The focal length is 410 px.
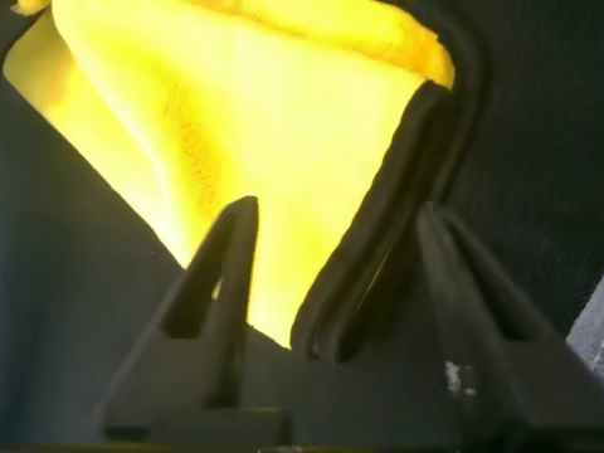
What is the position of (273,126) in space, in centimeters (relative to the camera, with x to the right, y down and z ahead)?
(-1.2, -4.4, 18.2)

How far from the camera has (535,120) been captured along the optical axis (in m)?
0.143

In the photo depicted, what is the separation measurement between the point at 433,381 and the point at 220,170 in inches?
5.21

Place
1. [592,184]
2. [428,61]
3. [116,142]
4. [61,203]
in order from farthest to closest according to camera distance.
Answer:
1. [61,203]
2. [116,142]
3. [428,61]
4. [592,184]

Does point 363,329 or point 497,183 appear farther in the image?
point 363,329

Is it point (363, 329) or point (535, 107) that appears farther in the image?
point (363, 329)

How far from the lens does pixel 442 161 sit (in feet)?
0.519

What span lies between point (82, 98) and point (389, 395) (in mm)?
254

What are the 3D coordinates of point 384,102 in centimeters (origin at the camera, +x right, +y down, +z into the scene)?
(3.1, -4.7, 15.5)

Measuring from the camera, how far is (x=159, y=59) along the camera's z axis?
20.9 centimetres

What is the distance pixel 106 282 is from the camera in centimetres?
27.7

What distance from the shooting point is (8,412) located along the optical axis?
35.3 cm

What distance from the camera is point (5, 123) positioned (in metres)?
0.350

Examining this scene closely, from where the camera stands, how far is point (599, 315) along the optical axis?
121mm

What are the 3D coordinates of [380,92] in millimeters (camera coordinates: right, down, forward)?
(30, -51, 155)

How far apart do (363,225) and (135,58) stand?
15.1 cm

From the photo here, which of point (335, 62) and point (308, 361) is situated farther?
point (308, 361)

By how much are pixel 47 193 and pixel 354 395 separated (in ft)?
0.905

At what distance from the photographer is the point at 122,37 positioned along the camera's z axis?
0.702 ft

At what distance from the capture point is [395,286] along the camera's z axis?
17.1cm

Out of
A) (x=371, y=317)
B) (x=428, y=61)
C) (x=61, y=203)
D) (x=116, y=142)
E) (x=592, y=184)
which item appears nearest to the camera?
(x=592, y=184)

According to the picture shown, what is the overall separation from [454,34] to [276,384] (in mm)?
175

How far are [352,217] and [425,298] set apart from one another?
4.4cm
